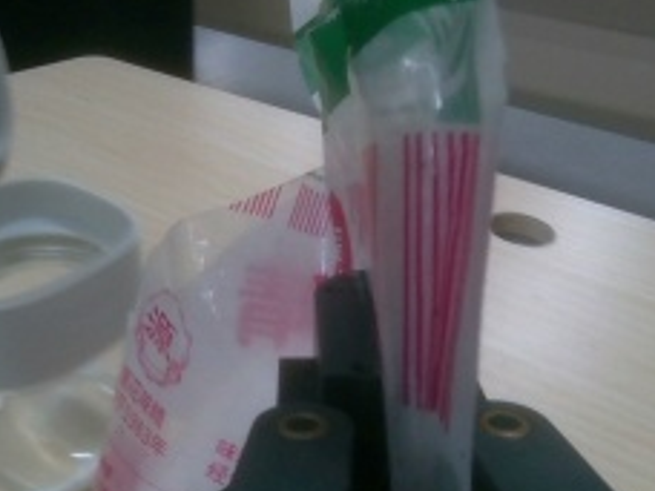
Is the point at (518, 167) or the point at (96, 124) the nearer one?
the point at (96, 124)
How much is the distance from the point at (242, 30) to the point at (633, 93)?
about 1180 mm
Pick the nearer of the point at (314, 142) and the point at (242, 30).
the point at (314, 142)
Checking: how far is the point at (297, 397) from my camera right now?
about 83 mm
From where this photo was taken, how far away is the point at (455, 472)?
about 64 mm
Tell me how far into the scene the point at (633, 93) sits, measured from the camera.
about 1573 mm
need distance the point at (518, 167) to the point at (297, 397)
about 2183 mm
